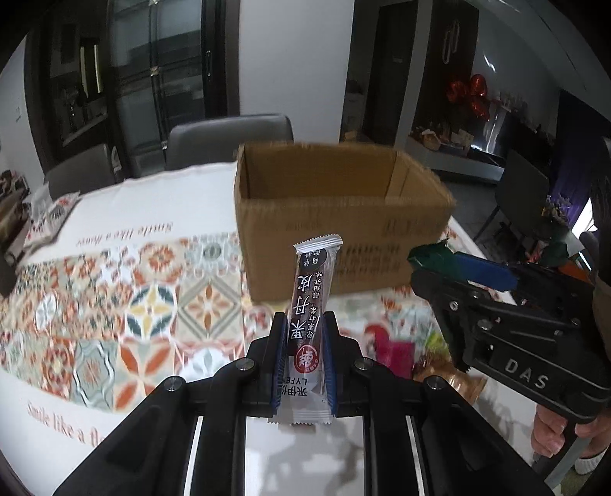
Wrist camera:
Operator: How much is the distance from the patterned tablecloth at (113, 313) to the point at (135, 364)? Give it in m.
Robot: Somewhere around 0.097 metres.
Operator: What's the as-the-crow-flies distance from the point at (147, 406) to the slim brown-and-silver bar wrapper at (311, 306)? Give it in m.
Robot: Close to 0.094 metres.
Operator: I want to know how far the slim brown-and-silver bar wrapper at (311, 306) is from the camera. Give it in m.
Robot: The camera is 0.125 metres from the slim brown-and-silver bar wrapper at (311, 306).
Operator: So how far away from us is the patterned tablecloth at (113, 313) in this picture? Give it in m.
Robot: Approximately 0.253 metres.
Operator: Who is nearer to the camera, the point at (503, 281) or the point at (145, 88)?
Robot: That's the point at (503, 281).
Operator: Which of the point at (145, 343) or the point at (147, 406) is the shorter distance from the camera?
Robot: Closer: the point at (147, 406)
Operator: Report the depth value at the point at (168, 114). Give it in m.
Robot: I'd estimate 1.082 metres.
